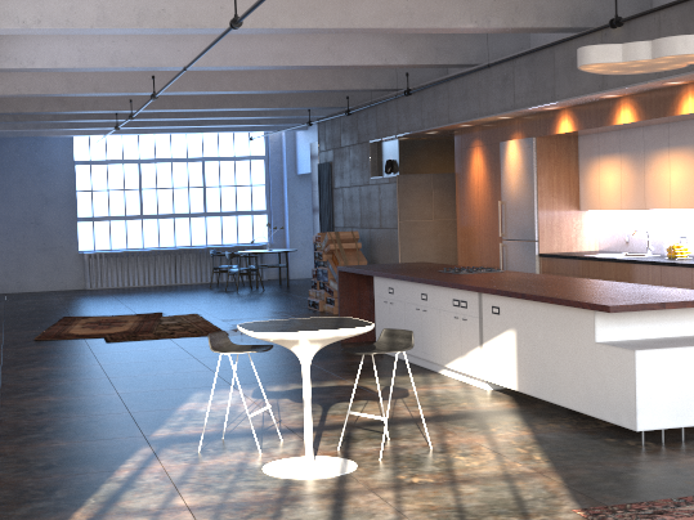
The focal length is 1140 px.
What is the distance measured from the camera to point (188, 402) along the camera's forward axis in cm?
1017

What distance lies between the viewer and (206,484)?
708 cm

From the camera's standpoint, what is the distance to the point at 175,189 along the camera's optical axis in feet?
88.5

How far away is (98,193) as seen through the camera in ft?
86.8

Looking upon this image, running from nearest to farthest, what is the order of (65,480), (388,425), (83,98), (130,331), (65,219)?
(65,480)
(388,425)
(130,331)
(83,98)
(65,219)

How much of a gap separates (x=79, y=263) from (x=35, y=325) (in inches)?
334

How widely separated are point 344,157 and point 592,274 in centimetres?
786

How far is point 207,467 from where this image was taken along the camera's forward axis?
7541 millimetres

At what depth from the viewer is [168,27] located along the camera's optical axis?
10846 mm

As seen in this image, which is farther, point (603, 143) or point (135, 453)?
point (603, 143)

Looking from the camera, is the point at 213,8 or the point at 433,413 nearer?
the point at 433,413

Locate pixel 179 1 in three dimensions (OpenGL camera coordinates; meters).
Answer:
(-1.61, 2.47, -10.87)

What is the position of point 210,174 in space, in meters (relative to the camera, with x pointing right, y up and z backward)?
(-3.28, 2.05, -27.21)

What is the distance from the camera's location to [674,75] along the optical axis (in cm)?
1010

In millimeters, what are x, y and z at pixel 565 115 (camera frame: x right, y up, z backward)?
(2458, 1633, -13054)

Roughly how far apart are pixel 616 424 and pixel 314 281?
38.1 feet

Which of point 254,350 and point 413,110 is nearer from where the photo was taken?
point 254,350

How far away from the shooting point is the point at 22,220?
84.9 ft

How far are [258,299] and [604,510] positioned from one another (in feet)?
51.4

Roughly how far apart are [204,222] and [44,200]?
12.4 ft

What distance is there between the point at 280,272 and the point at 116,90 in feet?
31.9

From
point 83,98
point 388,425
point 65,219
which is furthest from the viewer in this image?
point 65,219

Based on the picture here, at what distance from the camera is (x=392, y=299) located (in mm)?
12600
